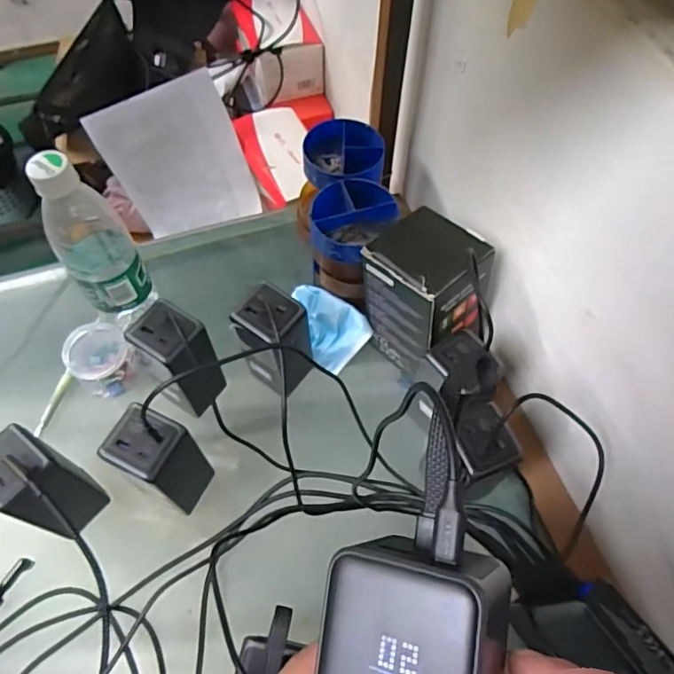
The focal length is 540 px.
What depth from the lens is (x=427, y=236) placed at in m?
0.478

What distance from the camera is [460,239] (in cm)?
47.9

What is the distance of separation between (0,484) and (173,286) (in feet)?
0.982

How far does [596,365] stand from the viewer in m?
0.417

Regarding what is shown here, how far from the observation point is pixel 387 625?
17.1cm

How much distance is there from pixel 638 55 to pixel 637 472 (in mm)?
287

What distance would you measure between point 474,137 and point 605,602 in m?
0.389

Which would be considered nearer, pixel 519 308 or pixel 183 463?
pixel 183 463

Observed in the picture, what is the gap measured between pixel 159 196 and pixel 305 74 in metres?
0.304

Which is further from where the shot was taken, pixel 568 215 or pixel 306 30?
pixel 306 30

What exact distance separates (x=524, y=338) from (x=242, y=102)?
69.6 centimetres

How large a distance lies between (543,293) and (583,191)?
104 millimetres

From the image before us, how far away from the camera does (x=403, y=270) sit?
46.2 centimetres

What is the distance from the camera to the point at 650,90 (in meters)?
0.301

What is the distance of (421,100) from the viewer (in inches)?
22.93

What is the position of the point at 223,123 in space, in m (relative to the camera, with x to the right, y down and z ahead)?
(-0.156, -0.294, 0.748)

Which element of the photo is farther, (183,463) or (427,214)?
(427,214)

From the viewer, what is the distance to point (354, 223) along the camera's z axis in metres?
0.529

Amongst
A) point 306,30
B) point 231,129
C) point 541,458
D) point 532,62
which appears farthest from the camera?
point 306,30

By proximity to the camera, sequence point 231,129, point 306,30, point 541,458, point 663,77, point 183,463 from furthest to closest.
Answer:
point 306,30 → point 231,129 → point 541,458 → point 183,463 → point 663,77

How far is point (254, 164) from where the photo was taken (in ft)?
2.473

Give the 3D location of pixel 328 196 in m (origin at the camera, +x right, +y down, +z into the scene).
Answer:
(-0.008, -0.140, 0.542)

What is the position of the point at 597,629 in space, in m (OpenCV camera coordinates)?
(0.170, 0.190, 0.353)
